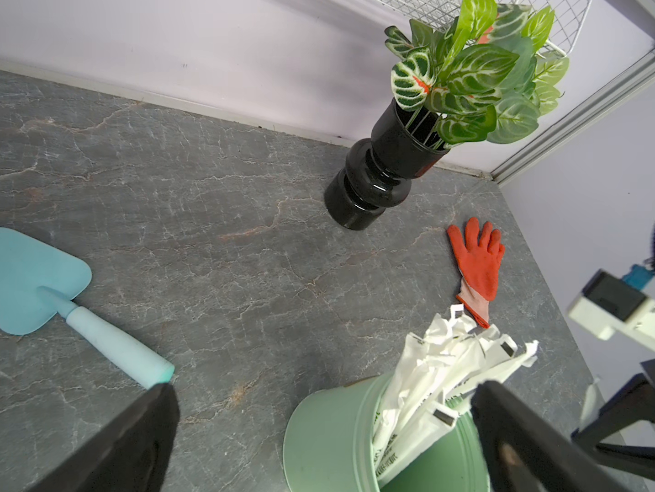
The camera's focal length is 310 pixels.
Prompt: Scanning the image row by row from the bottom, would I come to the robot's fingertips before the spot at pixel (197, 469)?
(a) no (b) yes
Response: a

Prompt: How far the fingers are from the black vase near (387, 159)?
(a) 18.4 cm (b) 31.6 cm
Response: b

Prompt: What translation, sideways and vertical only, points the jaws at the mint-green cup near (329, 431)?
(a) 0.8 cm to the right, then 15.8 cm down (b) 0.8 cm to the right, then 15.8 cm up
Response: a

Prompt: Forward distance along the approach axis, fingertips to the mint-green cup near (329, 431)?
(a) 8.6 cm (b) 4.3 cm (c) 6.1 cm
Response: a

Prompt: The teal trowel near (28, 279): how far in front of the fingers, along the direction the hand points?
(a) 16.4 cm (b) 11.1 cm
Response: a

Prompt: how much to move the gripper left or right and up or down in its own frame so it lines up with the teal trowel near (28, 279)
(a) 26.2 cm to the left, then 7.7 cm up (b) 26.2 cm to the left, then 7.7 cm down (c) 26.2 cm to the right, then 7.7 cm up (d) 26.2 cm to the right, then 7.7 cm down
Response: b

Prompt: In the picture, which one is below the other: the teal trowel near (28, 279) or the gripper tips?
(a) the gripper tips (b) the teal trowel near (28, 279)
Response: a

